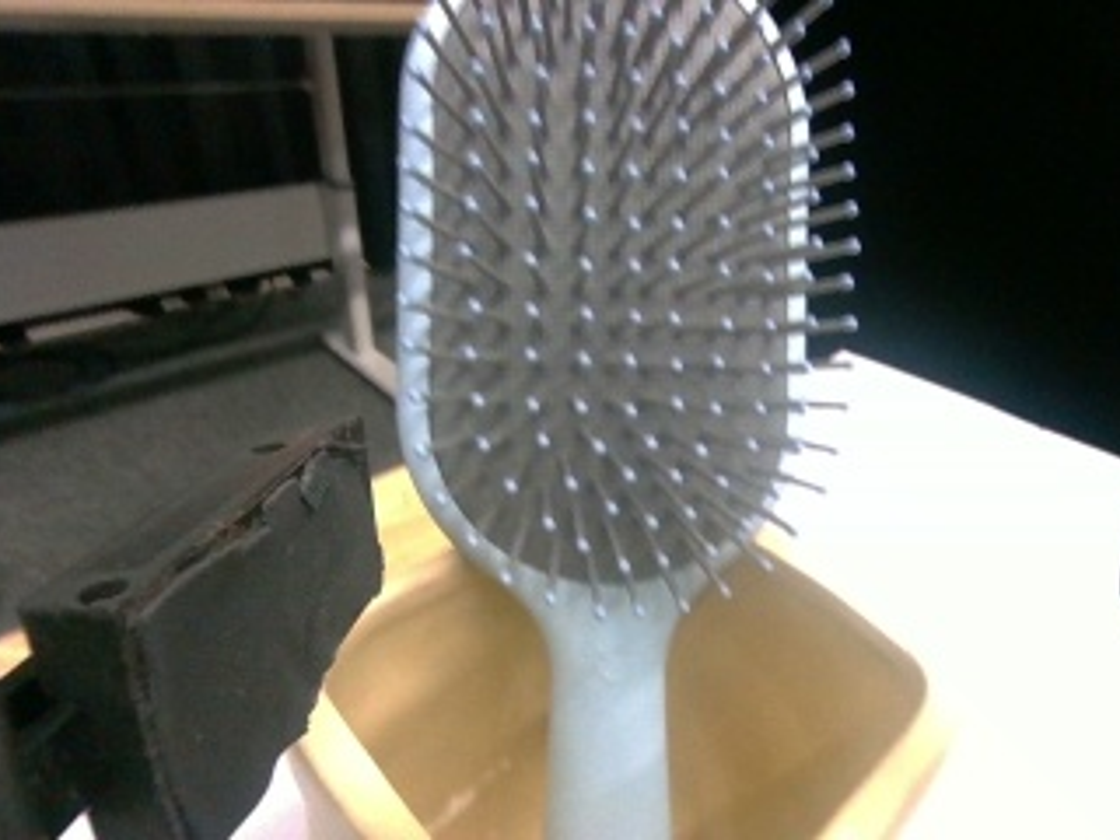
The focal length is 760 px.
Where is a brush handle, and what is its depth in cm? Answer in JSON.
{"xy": [610, 656], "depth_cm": 13.0}
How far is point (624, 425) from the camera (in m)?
0.091
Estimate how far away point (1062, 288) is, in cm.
49.1
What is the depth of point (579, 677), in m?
0.130
